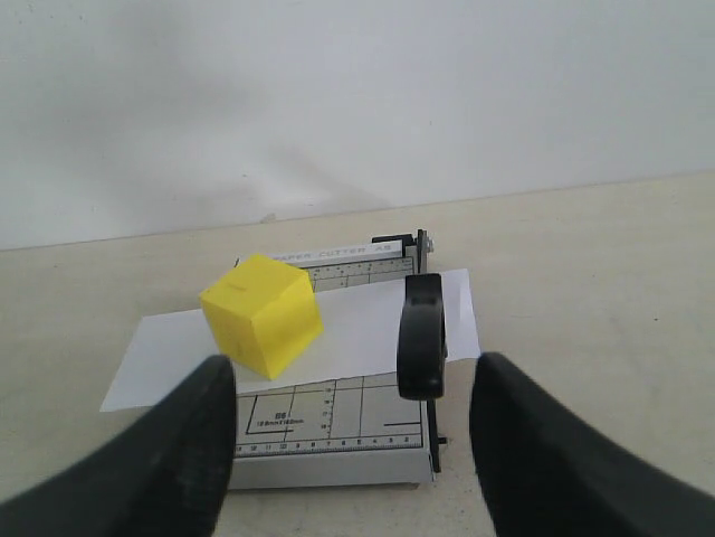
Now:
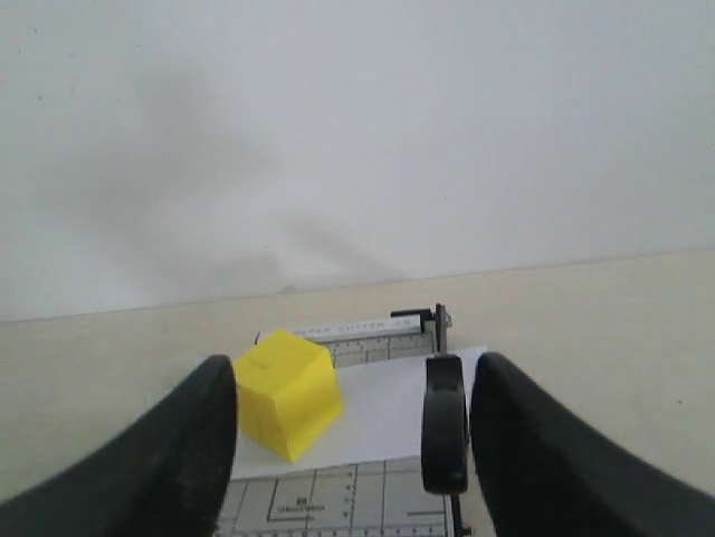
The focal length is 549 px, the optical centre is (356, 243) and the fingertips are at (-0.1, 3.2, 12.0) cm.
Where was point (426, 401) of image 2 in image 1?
[404, 315]
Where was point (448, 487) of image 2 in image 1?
[424, 393]
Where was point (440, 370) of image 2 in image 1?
[419, 285]
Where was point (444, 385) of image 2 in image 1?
[422, 299]
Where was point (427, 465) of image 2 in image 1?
[402, 373]
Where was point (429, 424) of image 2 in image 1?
[406, 335]
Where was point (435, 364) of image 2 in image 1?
[413, 279]
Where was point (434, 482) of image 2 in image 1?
[409, 389]
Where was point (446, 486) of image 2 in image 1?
[422, 392]
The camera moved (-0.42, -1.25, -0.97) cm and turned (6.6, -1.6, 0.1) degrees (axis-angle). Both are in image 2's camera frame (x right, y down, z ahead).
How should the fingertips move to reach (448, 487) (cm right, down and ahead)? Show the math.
In image 1: (424, 393)
Lens distortion: small
Without the rotation = (424, 393) rotated by (-6.6, 1.6, -0.1) degrees = (443, 464)
Disparity in y = 464 - 487 = -23 px
Pixels from centre = 464 - 243 = 221 px
Depth = (focal length * move down - pixels from centre * move ahead) / disparity = (549 * (-1.25) - 221 * (-0.97)) / (-23) = (-686.25 - (-214.37)) / (-23) = -471.88 / (-23) = 20.5 cm
Right of the camera = (x - centre x) * depth / focal length = (448 - 356) * 20.5 / 549 = 3.4 cm
Down from the camera = (y - centre y) * depth / focal length = (487 - 243) * 20.5 / 549 = 9.1 cm
Offset = (right, down, depth) - fingertips = (3.4, 9.1, 20.5) - (-0.1, 3.2, 12.0) = (3.5, 5.9, 8.5) cm
Between the fingers? no
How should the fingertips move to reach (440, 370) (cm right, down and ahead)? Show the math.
In image 1: (419, 285)
Lens distortion: small
Without the rotation = (419, 285) rotated by (-6.6, 1.6, -0.1) degrees = (436, 350)
Disparity in y = 350 - 370 = -20 px
Pixels from centre = 350 - 243 = 107 px
Depth = (focal length * move down - pixels from centre * move ahead) / disparity = (549 * (-1.25) - 107 * (-0.97)) / (-20) = (-686.25 - (-103.79)) / (-20) = -582.46 / (-20) = 29.1 cm
Right of the camera = (x - centre x) * depth / focal length = (440 - 356) * 29.1 / 549 = 4.5 cm
Down from the camera = (y - centre y) * depth / focal length = (370 - 243) * 29.1 / 549 = 6.7 cm
Offset = (right, down, depth) - fingertips = (4.5, 6.7, 29.1) - (-0.1, 3.2, 12.0) = (4.6, 3.5, 17.1) cm
Between the fingers? no
